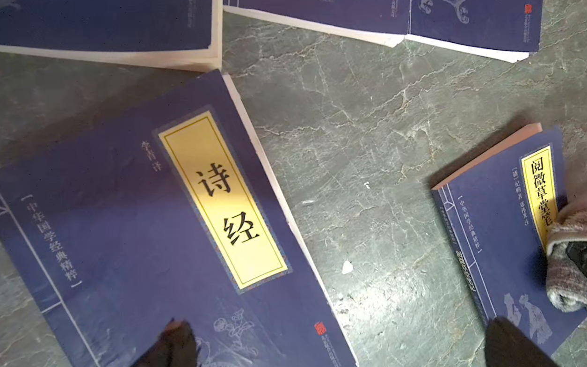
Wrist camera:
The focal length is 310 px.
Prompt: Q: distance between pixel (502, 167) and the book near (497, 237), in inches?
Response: 2.2 in

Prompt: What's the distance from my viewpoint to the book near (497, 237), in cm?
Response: 25.4 cm

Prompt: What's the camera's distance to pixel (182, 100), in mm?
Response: 162 mm

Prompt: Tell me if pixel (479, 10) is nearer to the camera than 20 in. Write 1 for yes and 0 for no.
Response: 1

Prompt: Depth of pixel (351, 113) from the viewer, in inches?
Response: 9.1 in

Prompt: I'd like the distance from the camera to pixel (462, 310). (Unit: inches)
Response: 10.2 in

